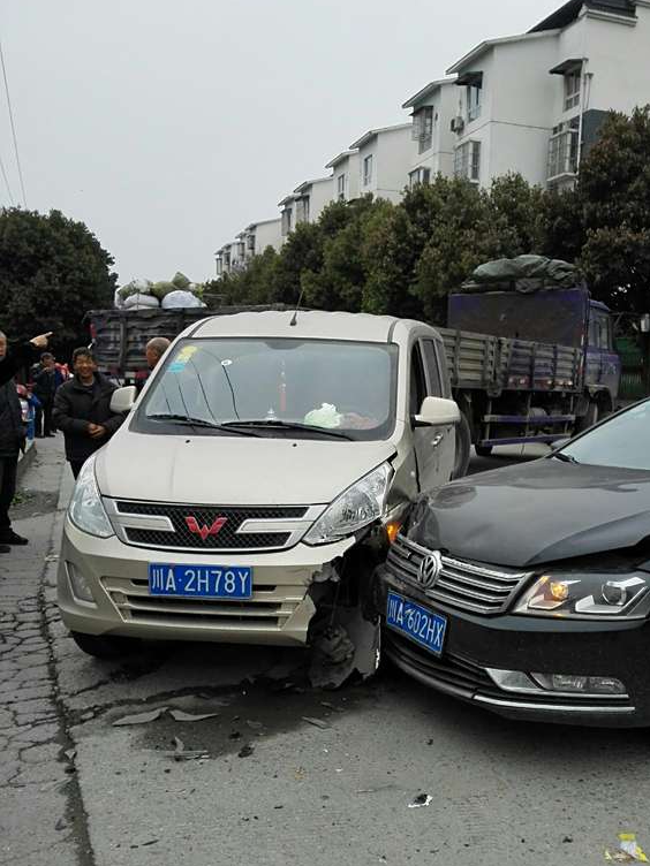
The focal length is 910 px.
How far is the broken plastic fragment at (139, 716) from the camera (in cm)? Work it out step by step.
Endpoints: (112, 725), (165, 712)
True size ~ 24.4 cm
Size in pixels = sqrt((165 - 112)**2 + (725 - 712)**2) = 55 px
Depth = focal length * true size / size in pixels = 910 * 24.4 / 55 = 403.7 cm
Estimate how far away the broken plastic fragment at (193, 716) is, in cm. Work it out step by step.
Endpoints: (168, 711), (217, 715)
True size ~ 21.8 cm
Size in pixels = sqrt((217 - 168)**2 + (715 - 711)**2) = 49 px
Depth = focal length * true size / size in pixels = 910 * 21.8 / 49 = 404.9 cm
